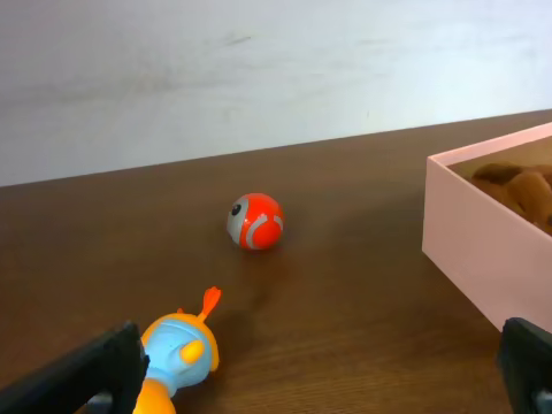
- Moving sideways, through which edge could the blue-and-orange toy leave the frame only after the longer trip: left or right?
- right
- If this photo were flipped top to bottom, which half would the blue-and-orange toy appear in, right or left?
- left
